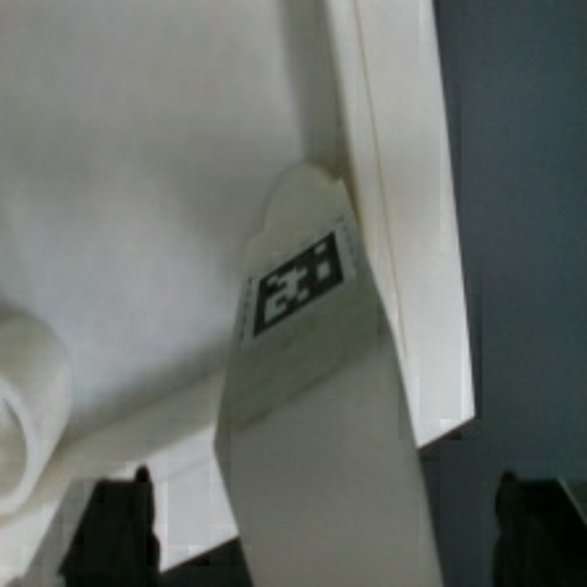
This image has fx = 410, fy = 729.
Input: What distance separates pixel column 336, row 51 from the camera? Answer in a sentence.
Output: Pixel column 336, row 51 has a depth from the camera of 118 millimeters.
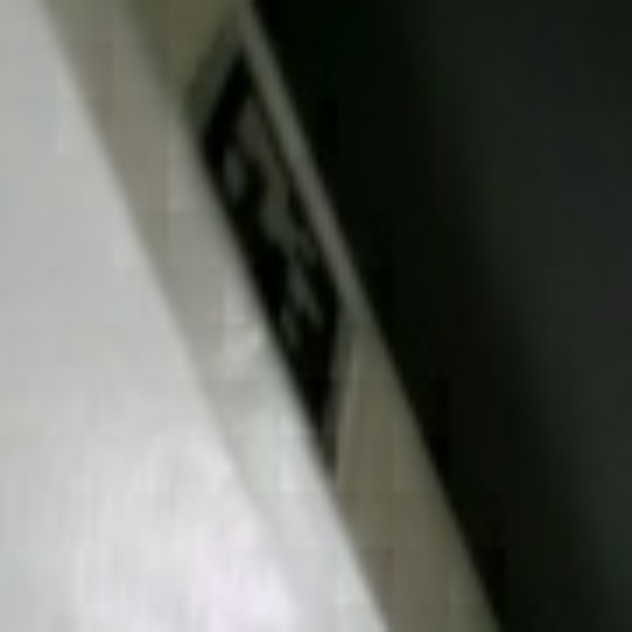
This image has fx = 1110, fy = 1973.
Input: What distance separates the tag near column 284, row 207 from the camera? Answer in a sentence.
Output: The tag near column 284, row 207 has a depth from the camera of 117 millimeters.
